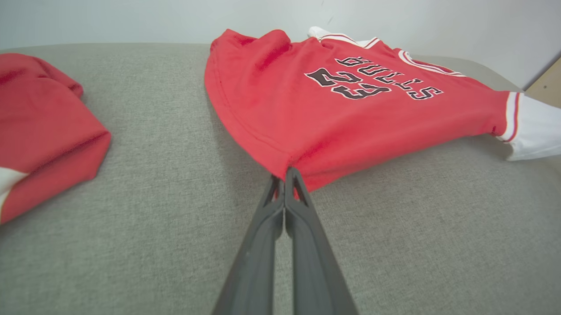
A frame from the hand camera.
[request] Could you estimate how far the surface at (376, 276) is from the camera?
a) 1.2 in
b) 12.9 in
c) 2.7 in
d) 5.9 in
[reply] d)
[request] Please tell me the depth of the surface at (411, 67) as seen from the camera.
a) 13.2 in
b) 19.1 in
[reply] a)
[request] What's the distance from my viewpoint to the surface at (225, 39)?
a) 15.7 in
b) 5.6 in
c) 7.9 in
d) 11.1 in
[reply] d)
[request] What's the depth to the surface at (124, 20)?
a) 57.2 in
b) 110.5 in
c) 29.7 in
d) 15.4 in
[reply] d)
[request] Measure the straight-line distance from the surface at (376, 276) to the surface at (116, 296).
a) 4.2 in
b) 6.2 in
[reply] b)
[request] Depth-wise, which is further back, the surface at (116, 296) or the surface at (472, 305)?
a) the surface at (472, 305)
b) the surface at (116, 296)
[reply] a)
